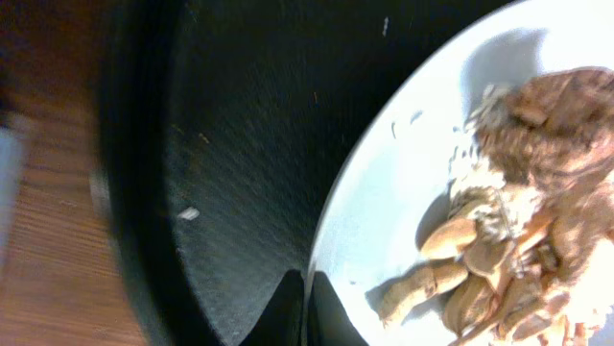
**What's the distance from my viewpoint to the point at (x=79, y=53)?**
0.110m.

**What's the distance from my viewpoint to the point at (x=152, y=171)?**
0.118m.

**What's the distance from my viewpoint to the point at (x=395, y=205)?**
0.111m.

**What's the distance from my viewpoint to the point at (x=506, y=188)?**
0.114m.

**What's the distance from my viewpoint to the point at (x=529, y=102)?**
0.108m.

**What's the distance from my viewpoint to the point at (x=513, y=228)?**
0.115m.

